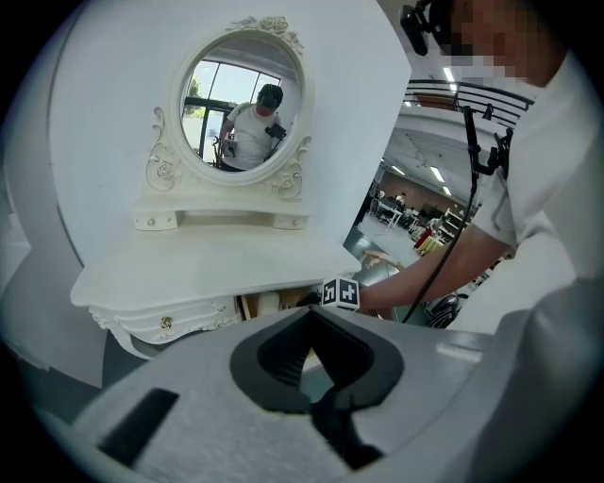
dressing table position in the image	(207, 270)
